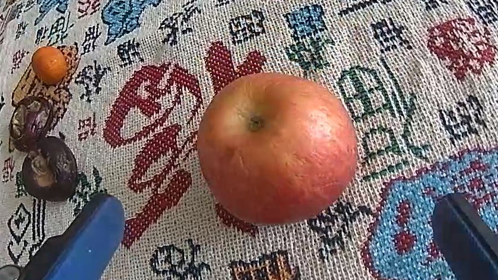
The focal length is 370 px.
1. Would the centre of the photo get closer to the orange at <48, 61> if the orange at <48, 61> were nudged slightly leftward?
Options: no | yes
no
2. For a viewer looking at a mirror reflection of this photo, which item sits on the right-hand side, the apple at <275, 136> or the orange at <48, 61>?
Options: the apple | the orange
the orange
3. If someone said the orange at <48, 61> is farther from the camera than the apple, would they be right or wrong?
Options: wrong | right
right
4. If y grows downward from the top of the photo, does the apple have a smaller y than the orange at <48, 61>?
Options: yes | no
no
